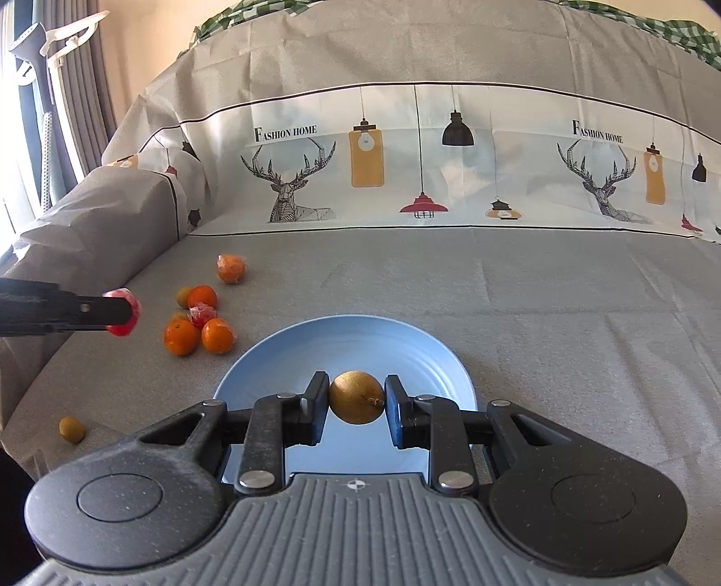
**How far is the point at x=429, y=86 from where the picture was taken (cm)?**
49.7 cm, roughly.

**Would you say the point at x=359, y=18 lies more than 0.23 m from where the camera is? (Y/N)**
Y.

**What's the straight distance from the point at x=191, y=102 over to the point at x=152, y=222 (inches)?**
Roughly 12.2 in in a straight line.

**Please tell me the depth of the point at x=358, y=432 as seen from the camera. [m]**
About 0.236 m from the camera.

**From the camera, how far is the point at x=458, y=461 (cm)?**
Roughly 6.4 cm.

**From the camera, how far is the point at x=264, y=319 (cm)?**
Looks like 36.3 cm.

